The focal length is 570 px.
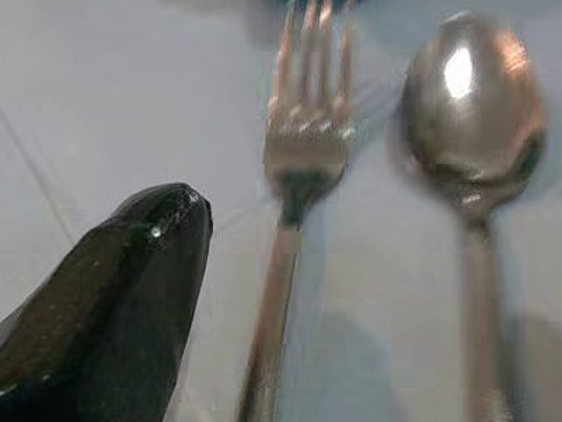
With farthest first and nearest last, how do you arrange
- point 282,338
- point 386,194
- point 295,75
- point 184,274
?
point 295,75, point 386,194, point 282,338, point 184,274

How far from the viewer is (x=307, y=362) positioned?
114 millimetres

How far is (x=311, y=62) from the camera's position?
18.9 cm

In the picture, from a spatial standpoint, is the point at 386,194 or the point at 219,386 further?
the point at 386,194

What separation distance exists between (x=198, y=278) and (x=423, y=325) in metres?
0.048

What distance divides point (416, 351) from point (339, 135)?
68mm

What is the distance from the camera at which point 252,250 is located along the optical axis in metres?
0.134

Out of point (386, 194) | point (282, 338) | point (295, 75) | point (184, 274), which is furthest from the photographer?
point (295, 75)

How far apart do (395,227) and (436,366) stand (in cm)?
3.7

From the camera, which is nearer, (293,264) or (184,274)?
(184,274)

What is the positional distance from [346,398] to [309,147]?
0.237ft

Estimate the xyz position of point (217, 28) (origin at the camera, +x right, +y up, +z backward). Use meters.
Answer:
(-0.024, 0.070, -0.217)

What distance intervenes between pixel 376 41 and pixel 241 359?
0.131 metres

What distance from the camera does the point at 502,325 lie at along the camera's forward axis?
114 millimetres

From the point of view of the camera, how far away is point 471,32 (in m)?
0.152

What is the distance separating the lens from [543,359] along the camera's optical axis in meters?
0.106

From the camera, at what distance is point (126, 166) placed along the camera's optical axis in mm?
160

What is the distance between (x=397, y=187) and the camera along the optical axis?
0.145m

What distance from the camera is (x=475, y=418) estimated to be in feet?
0.335

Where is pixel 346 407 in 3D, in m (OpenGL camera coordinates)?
(0.013, -0.037, -0.108)

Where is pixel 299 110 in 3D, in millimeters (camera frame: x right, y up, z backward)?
(6, 31, -169)

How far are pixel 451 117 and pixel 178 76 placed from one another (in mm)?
95

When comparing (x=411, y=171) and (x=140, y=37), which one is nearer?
(x=411, y=171)
